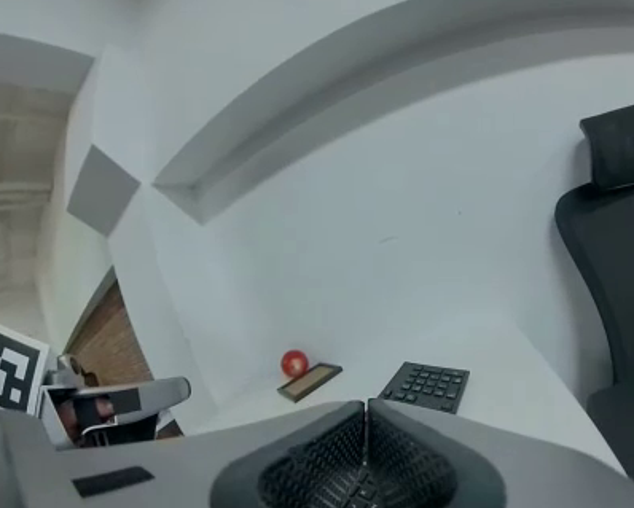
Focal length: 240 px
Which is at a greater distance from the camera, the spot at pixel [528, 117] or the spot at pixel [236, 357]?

the spot at pixel [236, 357]

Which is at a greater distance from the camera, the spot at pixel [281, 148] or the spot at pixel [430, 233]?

the spot at pixel [281, 148]

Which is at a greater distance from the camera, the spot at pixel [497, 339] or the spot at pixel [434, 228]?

the spot at pixel [434, 228]

